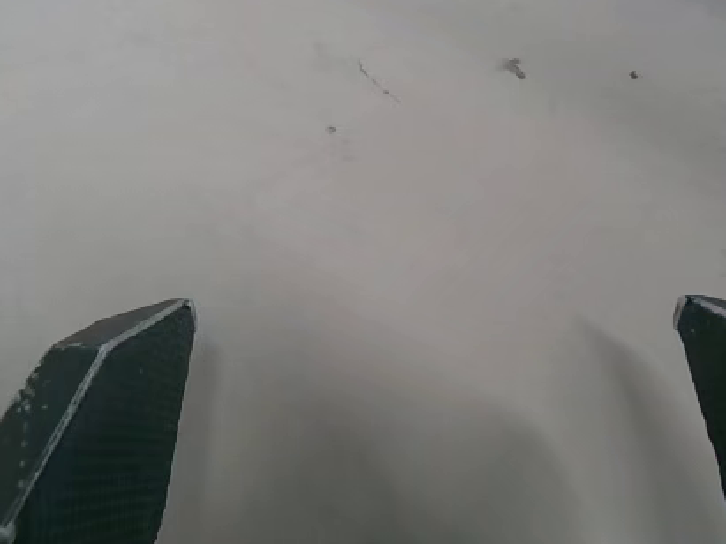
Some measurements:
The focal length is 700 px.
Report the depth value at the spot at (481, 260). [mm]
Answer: Depth: 132 mm.
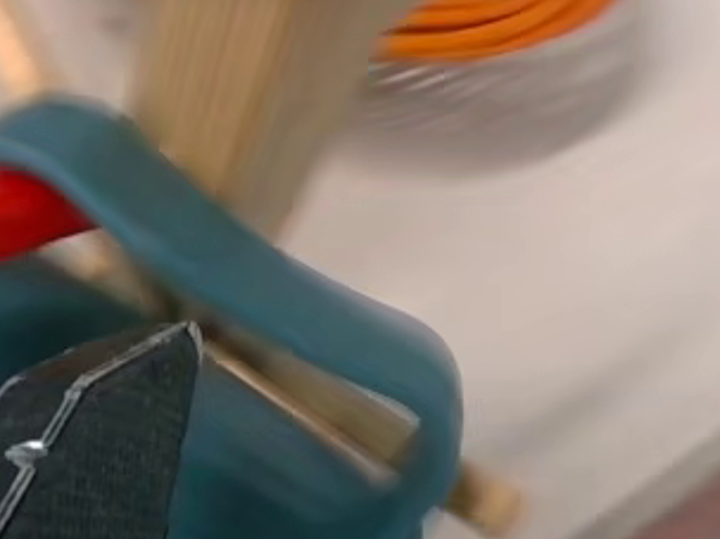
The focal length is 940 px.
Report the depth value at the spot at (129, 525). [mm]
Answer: Depth: 86 mm.
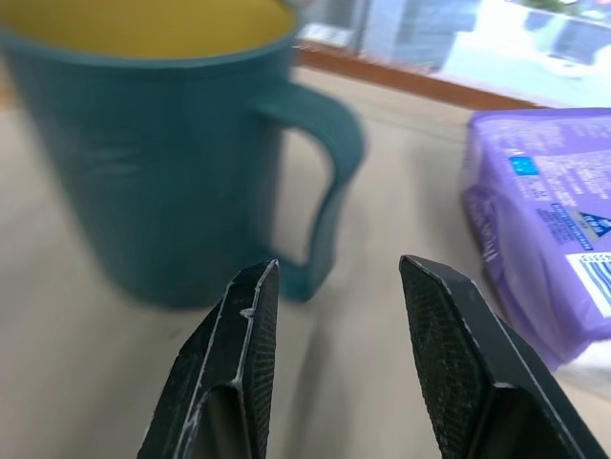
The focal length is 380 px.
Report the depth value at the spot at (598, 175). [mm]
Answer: Depth: 154 mm.
